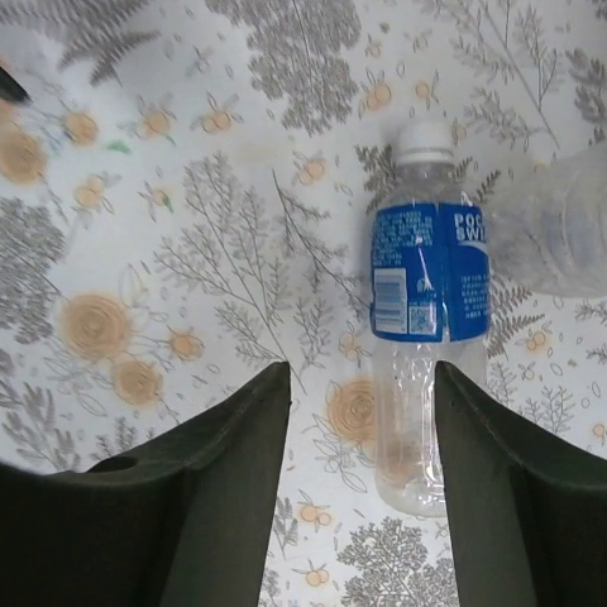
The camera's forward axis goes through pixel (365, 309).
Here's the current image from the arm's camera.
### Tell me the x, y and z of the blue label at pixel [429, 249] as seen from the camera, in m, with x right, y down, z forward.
0.030, -0.029, 0.240

